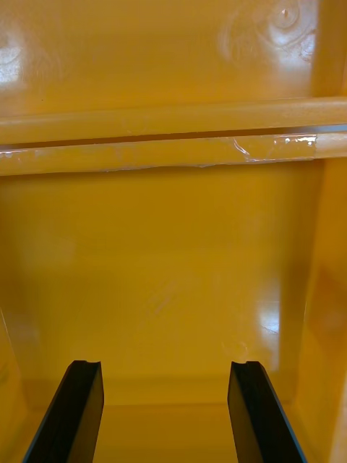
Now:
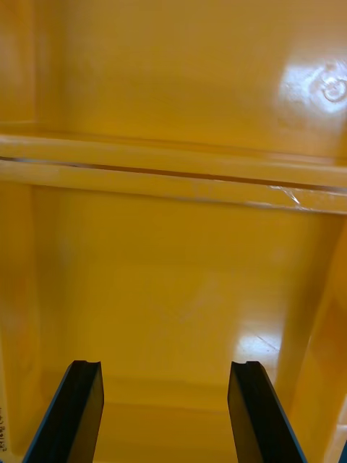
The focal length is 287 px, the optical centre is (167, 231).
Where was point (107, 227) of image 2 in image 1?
[55, 219]
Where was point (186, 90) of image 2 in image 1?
[110, 45]
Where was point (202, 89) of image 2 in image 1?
[128, 42]
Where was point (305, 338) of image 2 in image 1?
[299, 314]
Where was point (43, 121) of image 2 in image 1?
out of view
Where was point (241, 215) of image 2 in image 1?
[201, 183]
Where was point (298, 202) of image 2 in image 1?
[247, 153]
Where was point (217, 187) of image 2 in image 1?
[146, 149]
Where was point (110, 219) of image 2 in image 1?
[56, 209]
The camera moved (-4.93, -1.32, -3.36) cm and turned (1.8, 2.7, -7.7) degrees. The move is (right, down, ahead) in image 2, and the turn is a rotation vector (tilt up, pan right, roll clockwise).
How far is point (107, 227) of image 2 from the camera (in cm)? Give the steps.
In image 1: (55, 219)
Lens distortion: small
With the camera's turn undone = (55, 219) rotated by (-1.8, -2.7, 7.7) degrees = (41, 212)
Shift in x = 41 - 107 = -66 px
Pixels from centre = 41 - 167 = -126 px
Depth = (focal length * move right - pixels from centre * move ahead) / shift = (287 * (-4.93) - (-126) * (-3.36)) / (-66) = (-1414.91 - 423.36) / (-66) = -1838.27 / (-66) = 27.9 cm
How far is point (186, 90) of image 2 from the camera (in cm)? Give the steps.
In image 1: (110, 45)
Lens distortion: small
With the camera's turn undone = (110, 45) rotated by (-1.8, -2.7, 7.7) degrees = (122, 49)
Shift in x = 122 - 186 = -64 px
Pixels from centre = 122 - 167 = -45 px
Depth = (focal length * move right - pixels from centre * move ahead) / shift = (287 * (-4.93) - (-45) * (-3.36)) / (-64) = (-1414.91 - 151.2) / (-64) = -1566.11 / (-64) = 24.5 cm
